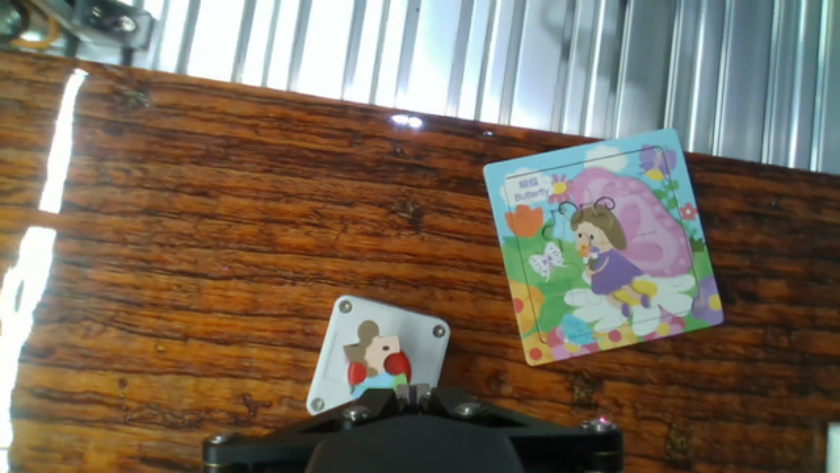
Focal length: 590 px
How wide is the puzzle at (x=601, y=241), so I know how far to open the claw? 14.7 centimetres
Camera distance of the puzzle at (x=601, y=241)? 43.2 centimetres
